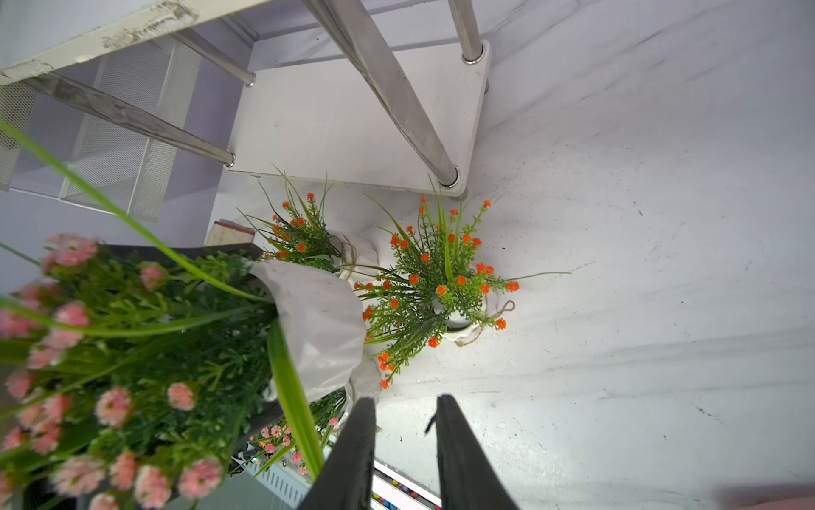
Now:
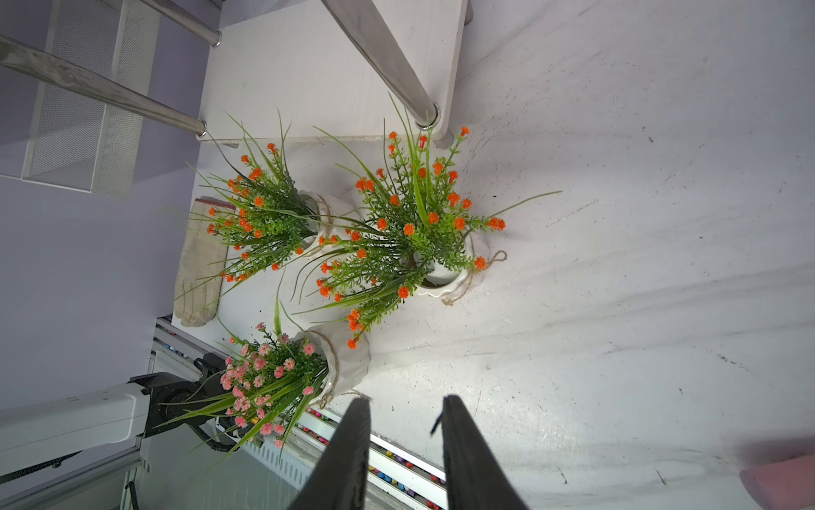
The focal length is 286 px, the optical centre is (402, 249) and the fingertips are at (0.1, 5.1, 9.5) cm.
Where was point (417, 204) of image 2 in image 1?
[444, 264]
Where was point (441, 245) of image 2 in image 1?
[464, 300]
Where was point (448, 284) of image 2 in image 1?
[462, 329]
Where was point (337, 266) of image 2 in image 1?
[372, 313]
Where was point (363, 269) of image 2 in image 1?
[394, 316]
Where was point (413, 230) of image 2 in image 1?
[444, 291]
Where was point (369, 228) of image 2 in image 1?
[397, 277]
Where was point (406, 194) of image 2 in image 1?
[431, 250]
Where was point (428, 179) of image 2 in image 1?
[456, 244]
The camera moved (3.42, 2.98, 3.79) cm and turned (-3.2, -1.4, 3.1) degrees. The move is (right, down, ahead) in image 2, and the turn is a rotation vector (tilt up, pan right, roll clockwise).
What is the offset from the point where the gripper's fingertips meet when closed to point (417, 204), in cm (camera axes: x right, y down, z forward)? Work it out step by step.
Same point in image 1: (444, 264)
Lens distortion: small, but non-square pixels can throw off triangulation
Estimated depth ≈ 22.3 cm
Right of the camera ≈ 1.1 cm
Down from the camera ≈ -3.3 cm
Offset = (right, down, depth) - fingertips = (1.1, -3.3, 22.3) - (0.1, 5.1, 9.5) = (1.0, -8.4, 12.8) cm
Between the fingers? no
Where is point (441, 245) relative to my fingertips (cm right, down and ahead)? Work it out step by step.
Same point in image 1: (464, 300)
Lens distortion: small, but non-square pixels can throw off triangulation
Estimated depth ≈ 22.2 cm
Right of the camera = (x - centre x) * depth / focal length = (441 - 402) * 22.2 / 286 = 3.0 cm
Down from the camera = (y - centre y) * depth / focal length = (245 - 249) * 22.2 / 286 = -0.3 cm
Offset = (right, down, depth) - fingertips = (3.0, -0.3, 22.2) - (0.1, 5.1, 9.5) = (2.9, -5.4, 12.7) cm
Between the fingers? no
